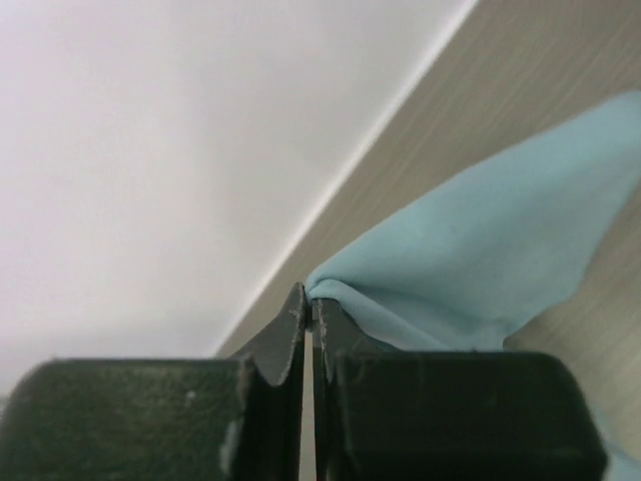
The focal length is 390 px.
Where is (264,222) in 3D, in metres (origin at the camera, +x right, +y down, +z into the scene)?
(-0.093, -0.033, 0.651)

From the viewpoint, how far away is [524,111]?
1.692ft

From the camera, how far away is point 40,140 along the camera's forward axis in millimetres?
399

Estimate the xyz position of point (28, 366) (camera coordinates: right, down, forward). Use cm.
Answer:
(-43.1, 18.2, 57.2)

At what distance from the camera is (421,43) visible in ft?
1.926

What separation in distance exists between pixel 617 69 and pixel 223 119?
47.6 centimetres

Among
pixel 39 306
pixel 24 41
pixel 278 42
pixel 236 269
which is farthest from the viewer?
pixel 236 269

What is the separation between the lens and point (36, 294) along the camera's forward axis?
0.506 m

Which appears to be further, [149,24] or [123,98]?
[123,98]

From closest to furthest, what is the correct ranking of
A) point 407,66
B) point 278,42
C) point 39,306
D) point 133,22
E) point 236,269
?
point 133,22
point 278,42
point 39,306
point 407,66
point 236,269

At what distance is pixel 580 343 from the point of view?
430mm

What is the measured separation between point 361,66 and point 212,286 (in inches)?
16.73

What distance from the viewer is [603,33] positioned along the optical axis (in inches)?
18.67

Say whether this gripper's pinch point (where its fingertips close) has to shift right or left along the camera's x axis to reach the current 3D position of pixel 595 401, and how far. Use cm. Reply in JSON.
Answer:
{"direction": "right", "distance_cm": 29.5}

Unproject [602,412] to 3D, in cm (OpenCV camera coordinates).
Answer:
(29.5, 17.8, 40.8)

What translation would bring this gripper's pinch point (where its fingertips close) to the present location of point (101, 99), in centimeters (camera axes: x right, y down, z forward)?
(-22.6, -16.7, 25.6)

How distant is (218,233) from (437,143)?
36.0 centimetres

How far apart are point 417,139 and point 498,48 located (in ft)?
0.543

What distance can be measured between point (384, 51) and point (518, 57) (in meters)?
0.183

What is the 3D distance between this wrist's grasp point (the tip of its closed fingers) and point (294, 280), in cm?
57.0

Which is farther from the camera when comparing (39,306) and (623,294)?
(39,306)

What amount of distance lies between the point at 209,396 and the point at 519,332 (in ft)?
1.664

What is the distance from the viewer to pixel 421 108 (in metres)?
0.615

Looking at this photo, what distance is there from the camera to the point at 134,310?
618 mm

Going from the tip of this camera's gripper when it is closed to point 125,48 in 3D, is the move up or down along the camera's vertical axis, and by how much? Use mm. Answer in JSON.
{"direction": "up", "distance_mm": 212}

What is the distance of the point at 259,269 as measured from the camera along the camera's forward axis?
0.719m

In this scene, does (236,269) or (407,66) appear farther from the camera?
(236,269)
